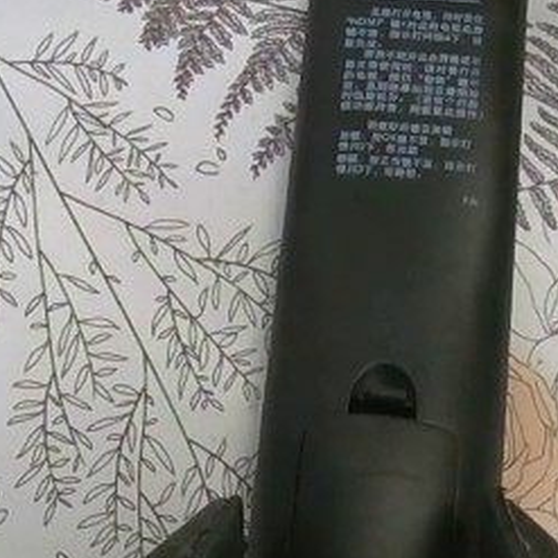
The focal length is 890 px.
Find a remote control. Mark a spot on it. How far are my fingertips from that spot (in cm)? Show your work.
Where the fingertips would meet: pixel (360, 522), depth ≈ 14.9 cm
Remote control: pixel (380, 263), depth ≈ 16.9 cm
Ahead = object depth − fingertip depth = 16.9 − 14.9 = 2.0 cm
Right of the fingertips ≈ 0.4 cm
Down from the fingertips ≈ -4.6 cm
Straight-line distance = √(ahead² + right² + down²) = √(2.0² + 0.4² + (-4.6)²) = 5.0 cm
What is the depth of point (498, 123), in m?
0.176
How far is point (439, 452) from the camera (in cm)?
15.9
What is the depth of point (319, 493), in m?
0.157
